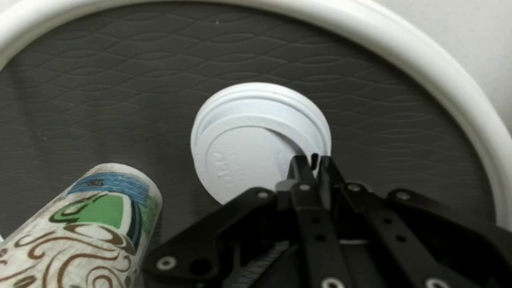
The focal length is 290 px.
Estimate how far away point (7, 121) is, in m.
0.209
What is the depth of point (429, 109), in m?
0.163
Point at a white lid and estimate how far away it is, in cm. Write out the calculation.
Pixel: (243, 156)
Edge pixels: (192, 154), (325, 118)
Apparent size = sqrt((325 - 192)^2 + (154 - 118)^2) = 138 px
Actual size ≈ 8.0 cm
Distance = focal length * actual size / apparent size = 290 * 8.0 / 138 = 16.8 cm
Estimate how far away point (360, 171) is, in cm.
19.3
